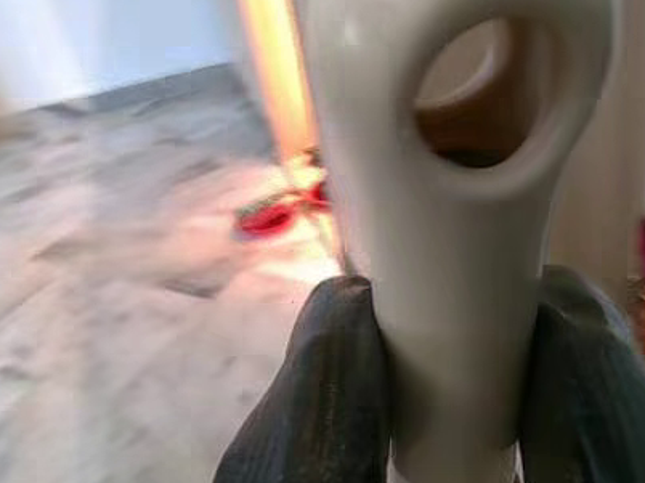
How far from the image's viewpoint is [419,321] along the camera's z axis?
74mm

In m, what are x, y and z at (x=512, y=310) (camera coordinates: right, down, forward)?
(0.022, 0.008, 0.074)

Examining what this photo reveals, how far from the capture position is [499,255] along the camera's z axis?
0.07 meters

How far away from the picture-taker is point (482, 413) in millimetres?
82

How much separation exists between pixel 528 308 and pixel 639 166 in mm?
998

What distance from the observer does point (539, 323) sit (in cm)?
8.3

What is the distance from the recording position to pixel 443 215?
0.214 ft

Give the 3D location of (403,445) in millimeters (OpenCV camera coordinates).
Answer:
(11, 27, 86)

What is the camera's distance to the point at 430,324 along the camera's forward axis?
74 mm

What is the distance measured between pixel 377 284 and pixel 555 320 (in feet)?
0.08

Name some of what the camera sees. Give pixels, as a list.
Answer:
- cream broom handle [453,199]

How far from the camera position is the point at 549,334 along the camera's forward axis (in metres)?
0.08

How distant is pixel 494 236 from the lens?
0.218 feet

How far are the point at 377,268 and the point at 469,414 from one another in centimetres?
2.3
